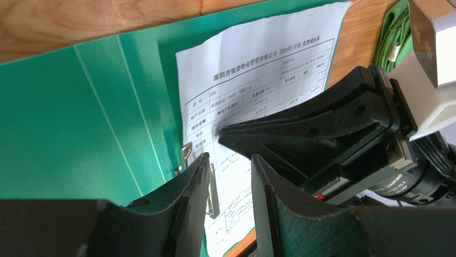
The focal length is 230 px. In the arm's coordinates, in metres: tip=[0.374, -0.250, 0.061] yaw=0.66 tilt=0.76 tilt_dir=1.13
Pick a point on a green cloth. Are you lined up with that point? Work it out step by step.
Green cloth: at (396, 33)
Going straight down, the gripper lands at: (189, 129)
Error right in the image ≈ 0.332 m
Error up in the image ≈ 0.043 m
Image right, in the arm's axes = (cos(yaw), sin(yaw)) = (cos(0.66), sin(0.66)) = (0.790, 0.613)
Image up, in the arm's axes = (-sin(yaw), cos(yaw)) = (-0.613, 0.790)
Move = error right × image right + error up × image up = 0.332 × (0.790, 0.613) + 0.043 × (-0.613, 0.790) = (0.236, 0.237) m
Goal = tip + move = (0.374, -0.250) + (0.236, 0.237) = (0.610, -0.013) m
Distance to move = √(0.236² + 0.237²) = 0.334 m
Lined up (within 0.02 m)? 0.334 ≥ 0.02, so no
